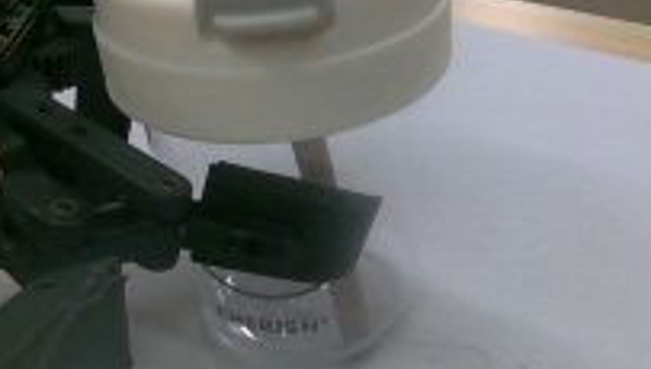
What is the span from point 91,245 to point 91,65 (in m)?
0.07

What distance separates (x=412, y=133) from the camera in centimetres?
30.8

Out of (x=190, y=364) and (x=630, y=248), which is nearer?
(x=190, y=364)

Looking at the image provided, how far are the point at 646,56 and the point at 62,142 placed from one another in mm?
364

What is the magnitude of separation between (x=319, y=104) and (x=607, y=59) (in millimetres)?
262

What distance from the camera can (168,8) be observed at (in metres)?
0.14

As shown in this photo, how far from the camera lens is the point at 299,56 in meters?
0.14

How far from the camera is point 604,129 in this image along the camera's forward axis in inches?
11.75

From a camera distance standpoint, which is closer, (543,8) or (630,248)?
(630,248)

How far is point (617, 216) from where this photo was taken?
0.820ft

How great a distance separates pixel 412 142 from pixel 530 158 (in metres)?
0.05

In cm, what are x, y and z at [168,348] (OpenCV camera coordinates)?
(-4.8, 5.1, 21.3)

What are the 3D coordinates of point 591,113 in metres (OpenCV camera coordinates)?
(0.119, -0.031, 0.311)

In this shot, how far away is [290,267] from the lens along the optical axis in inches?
5.81

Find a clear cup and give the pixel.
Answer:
(296, 322)

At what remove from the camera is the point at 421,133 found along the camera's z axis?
30.7 cm

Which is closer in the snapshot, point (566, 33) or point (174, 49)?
point (174, 49)

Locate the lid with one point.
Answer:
[270, 40]

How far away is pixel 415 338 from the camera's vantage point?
0.21 metres
